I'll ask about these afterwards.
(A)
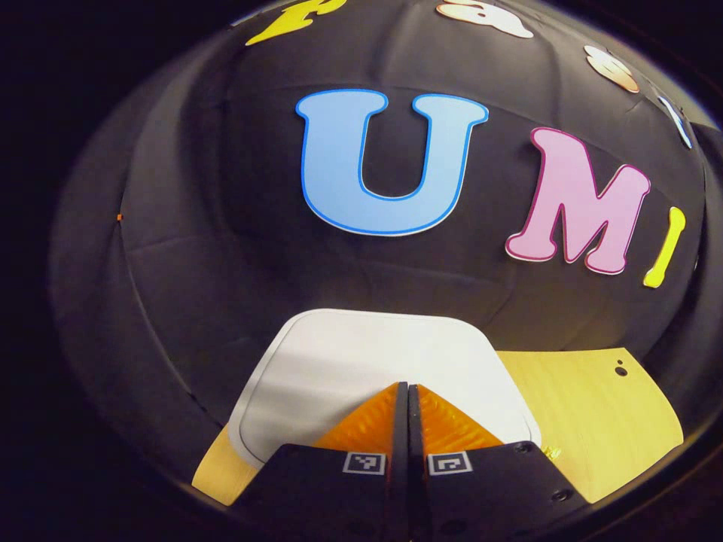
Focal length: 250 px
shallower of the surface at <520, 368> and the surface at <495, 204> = surface at <495, 204>
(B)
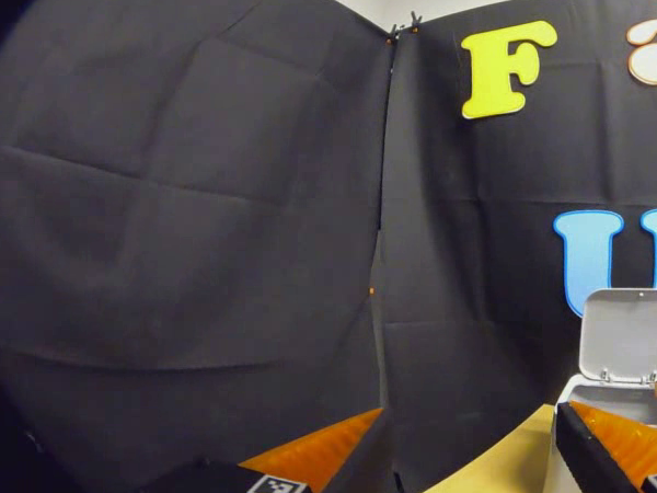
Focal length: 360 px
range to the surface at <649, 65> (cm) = 43.6
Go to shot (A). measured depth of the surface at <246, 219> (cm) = 47.4
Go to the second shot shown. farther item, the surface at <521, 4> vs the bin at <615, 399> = surface at <521, 4>
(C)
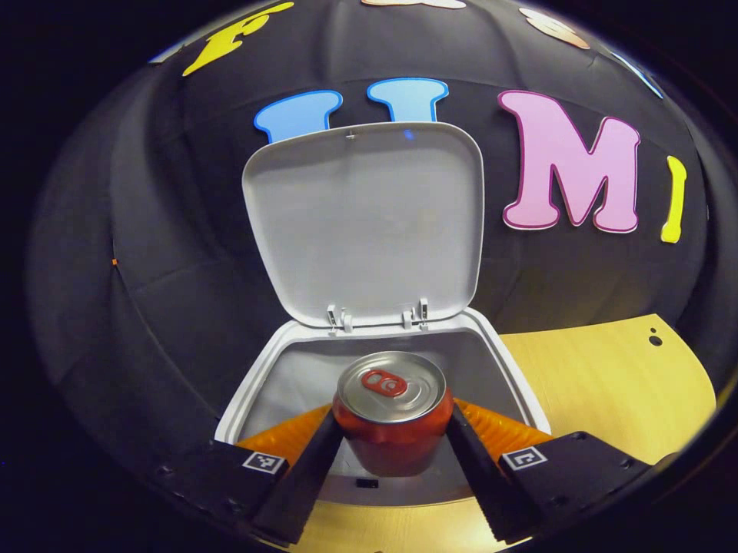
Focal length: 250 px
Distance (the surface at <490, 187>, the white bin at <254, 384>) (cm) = 44.1
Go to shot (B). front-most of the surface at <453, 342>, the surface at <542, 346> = surface at <542, 346>
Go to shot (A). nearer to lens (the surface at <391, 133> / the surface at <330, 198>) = surface at <391, 133>
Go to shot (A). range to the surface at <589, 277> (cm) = 37.1
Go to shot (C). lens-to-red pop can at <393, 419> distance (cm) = 9.0
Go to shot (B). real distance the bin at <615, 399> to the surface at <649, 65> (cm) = 84.6
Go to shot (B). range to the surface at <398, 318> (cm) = 94.5
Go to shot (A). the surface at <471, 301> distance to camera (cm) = 48.1
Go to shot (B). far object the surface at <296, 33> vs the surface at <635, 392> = surface at <296, 33>
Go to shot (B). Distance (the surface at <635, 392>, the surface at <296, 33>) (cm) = 116.7
